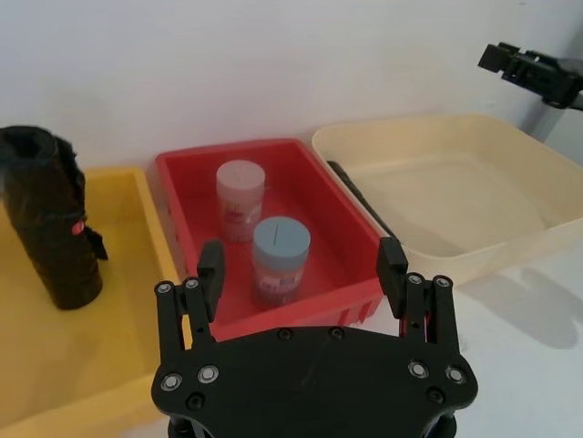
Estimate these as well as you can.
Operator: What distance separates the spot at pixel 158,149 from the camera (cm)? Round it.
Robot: 40 cm.
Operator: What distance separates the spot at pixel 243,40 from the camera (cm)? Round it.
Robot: 37 cm.
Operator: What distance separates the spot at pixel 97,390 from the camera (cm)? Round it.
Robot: 28 cm.
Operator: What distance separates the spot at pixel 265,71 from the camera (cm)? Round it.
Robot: 40 cm.
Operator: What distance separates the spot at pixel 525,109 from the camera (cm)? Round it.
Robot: 69 cm.
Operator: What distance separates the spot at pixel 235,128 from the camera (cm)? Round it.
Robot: 43 cm.
